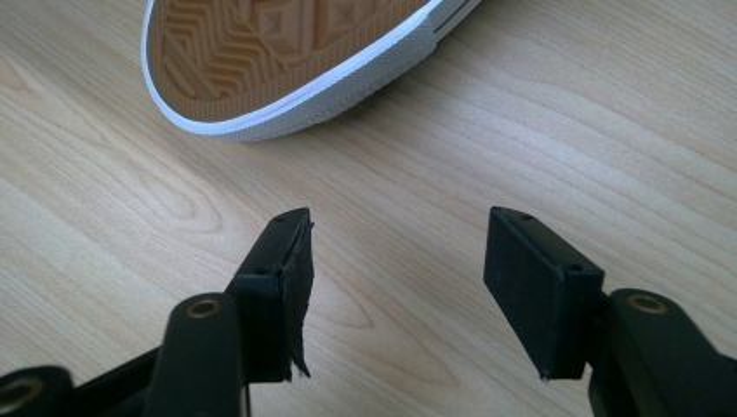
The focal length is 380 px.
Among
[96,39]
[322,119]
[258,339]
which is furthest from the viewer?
[96,39]

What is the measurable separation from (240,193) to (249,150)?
0.065ft

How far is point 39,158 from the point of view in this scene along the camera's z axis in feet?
0.57

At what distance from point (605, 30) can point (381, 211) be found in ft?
0.41

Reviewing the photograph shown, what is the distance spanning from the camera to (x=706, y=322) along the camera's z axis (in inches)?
5.72

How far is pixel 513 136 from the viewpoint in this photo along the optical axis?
159mm

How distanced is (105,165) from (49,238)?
4.1cm

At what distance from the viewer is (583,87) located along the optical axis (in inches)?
6.30

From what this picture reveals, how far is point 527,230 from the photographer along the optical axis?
0.284 ft

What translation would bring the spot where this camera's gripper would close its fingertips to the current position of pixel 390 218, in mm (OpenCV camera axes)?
(1, -2, 47)

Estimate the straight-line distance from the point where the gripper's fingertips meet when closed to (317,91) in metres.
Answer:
0.05

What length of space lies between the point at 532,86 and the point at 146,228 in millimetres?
179

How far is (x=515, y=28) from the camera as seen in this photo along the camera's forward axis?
0.543ft

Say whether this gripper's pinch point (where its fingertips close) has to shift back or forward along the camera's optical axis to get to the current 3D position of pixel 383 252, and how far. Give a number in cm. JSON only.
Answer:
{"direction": "forward", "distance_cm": 4.5}

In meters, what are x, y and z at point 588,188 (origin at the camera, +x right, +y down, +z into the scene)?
(0.091, -0.008, 0.154)

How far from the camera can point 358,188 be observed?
0.530ft

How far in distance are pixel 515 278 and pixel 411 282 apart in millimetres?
71

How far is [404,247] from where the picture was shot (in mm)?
157

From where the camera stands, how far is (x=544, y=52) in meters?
0.16

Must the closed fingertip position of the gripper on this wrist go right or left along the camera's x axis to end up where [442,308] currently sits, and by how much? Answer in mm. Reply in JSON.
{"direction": "right", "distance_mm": 21}

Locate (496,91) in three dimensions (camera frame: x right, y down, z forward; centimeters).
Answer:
(5.5, -5.0, 16.2)

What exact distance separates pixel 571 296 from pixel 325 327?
0.11 metres

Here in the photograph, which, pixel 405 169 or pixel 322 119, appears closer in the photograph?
pixel 322 119

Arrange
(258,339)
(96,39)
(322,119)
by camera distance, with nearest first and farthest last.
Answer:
(258,339) < (322,119) < (96,39)

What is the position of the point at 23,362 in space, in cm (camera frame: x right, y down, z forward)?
(-14.9, 6.7, 16.2)

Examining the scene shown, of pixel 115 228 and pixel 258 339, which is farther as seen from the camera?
pixel 115 228

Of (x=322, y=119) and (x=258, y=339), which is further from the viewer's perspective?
(x=322, y=119)
